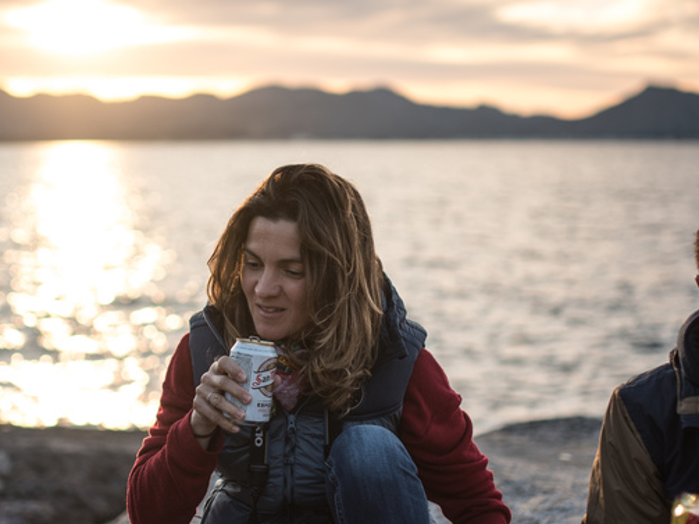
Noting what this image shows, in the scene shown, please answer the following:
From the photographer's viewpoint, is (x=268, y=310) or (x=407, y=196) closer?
(x=268, y=310)

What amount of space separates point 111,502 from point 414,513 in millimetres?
3895

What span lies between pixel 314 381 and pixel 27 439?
5.20 metres

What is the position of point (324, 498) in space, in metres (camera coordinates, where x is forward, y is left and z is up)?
(2.83, 0.08, -0.73)

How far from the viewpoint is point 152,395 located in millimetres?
11744

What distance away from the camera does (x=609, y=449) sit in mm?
2586

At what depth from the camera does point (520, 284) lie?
2132 centimetres

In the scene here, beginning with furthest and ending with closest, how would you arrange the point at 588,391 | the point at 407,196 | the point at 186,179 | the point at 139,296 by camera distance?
the point at 186,179 > the point at 407,196 > the point at 139,296 > the point at 588,391

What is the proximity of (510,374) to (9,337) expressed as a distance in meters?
8.07

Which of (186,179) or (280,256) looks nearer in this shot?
(280,256)

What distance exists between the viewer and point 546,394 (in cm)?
1134

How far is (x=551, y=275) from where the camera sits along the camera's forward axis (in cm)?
2267

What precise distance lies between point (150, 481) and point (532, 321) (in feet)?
46.4

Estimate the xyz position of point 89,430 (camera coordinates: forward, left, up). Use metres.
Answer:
(8.12, 2.33, -1.51)

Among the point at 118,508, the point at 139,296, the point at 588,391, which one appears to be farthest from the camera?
the point at 139,296

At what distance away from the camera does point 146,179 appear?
79220 mm

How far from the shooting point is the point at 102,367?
13.3 meters

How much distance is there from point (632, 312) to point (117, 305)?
10.1 meters

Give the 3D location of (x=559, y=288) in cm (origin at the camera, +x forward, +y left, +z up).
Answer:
(2060, -457, -60)

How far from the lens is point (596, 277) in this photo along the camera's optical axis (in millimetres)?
22195

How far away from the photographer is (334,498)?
8.63ft

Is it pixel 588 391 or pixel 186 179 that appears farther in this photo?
pixel 186 179

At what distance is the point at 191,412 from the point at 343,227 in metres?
0.73
